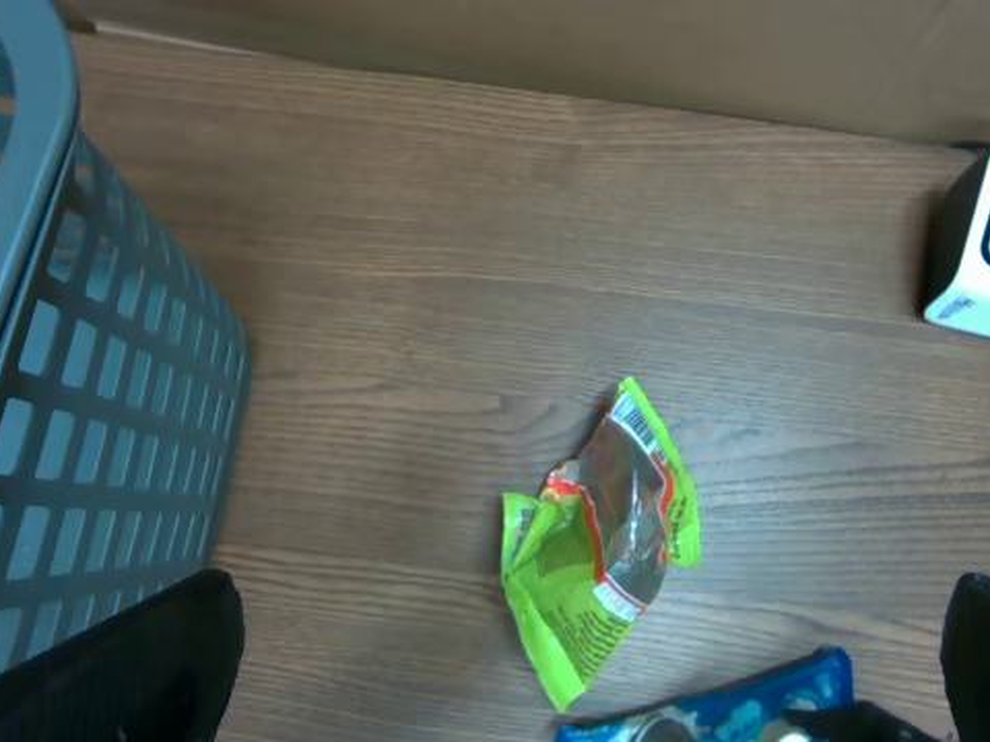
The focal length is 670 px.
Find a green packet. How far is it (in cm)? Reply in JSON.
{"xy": [597, 534], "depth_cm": 40.5}
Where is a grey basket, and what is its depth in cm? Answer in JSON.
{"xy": [83, 347], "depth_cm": 27.4}
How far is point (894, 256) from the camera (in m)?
0.526
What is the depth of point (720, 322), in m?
0.505
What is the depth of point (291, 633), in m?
0.437
